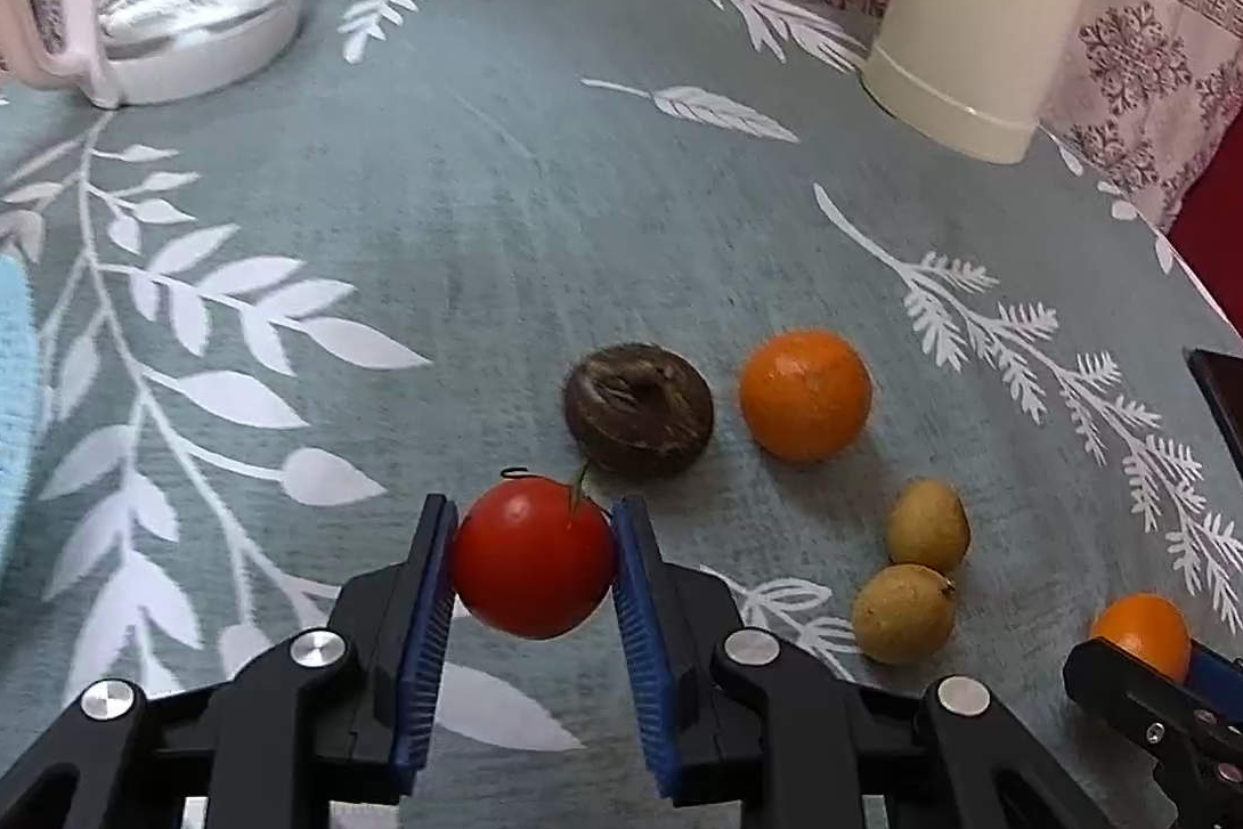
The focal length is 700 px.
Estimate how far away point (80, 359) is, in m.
0.205
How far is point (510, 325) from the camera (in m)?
0.230
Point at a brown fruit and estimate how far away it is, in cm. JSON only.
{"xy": [900, 611], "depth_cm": 14.5}
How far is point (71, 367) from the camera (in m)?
0.202
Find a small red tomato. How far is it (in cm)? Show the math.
Position in the image: (533, 560)
Opposite edges: (489, 624), (577, 492)
Size in pixels = sqrt((577 - 489)**2 + (624 - 492)**2) = 159 px
Actual size ~ 2.6 cm
Depth = focal length * actual size / size in pixels = 700 * 2.6 / 159 = 11.4 cm
